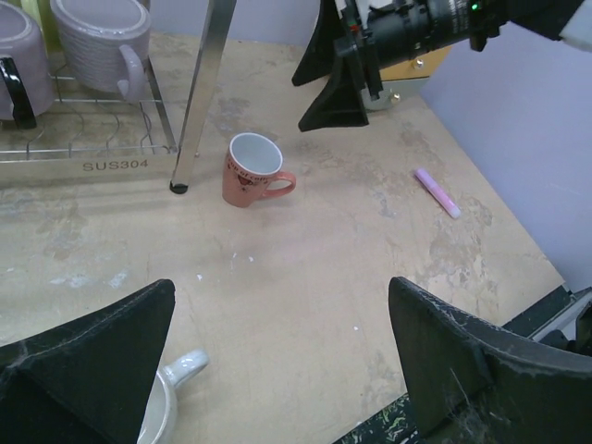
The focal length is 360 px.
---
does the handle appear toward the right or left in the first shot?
Left.
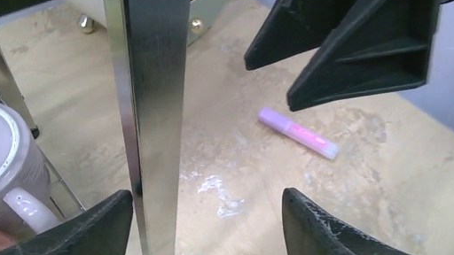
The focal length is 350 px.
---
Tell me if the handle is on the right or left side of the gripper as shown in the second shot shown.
Left.
